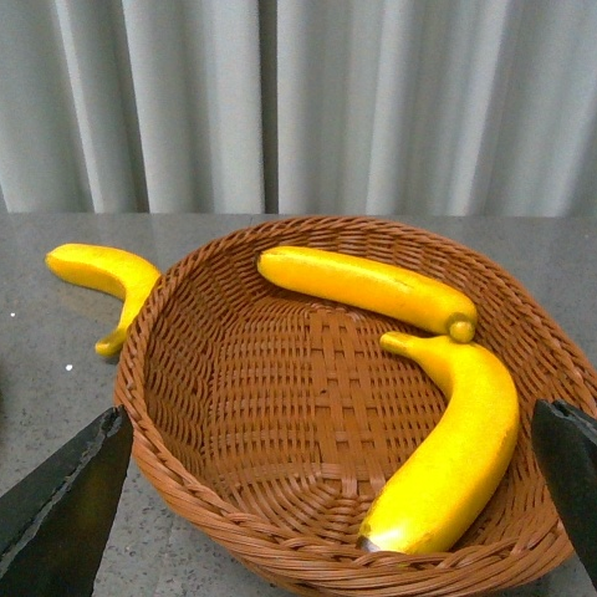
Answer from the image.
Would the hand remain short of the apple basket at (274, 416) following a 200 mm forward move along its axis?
Nope.
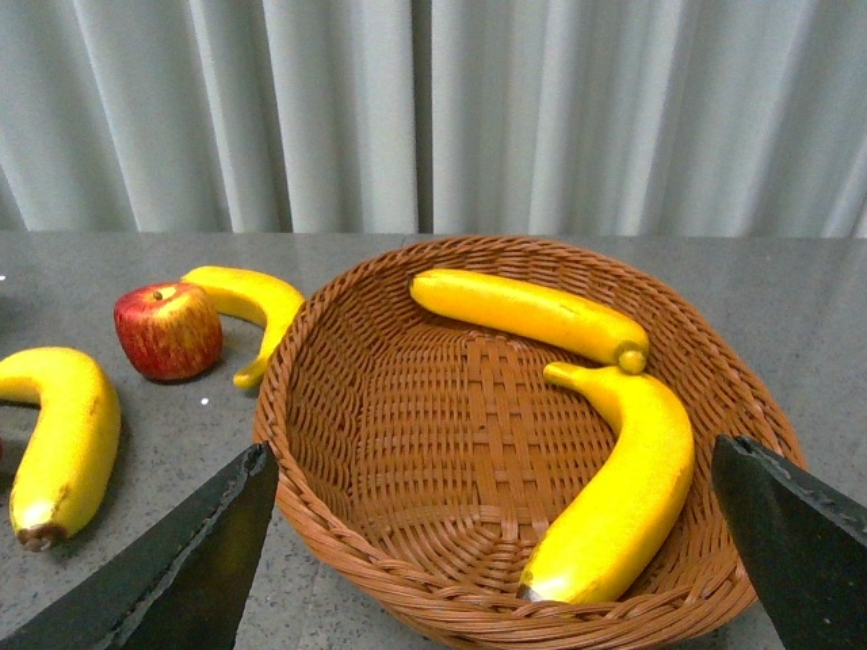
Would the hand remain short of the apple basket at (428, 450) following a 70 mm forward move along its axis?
Yep.
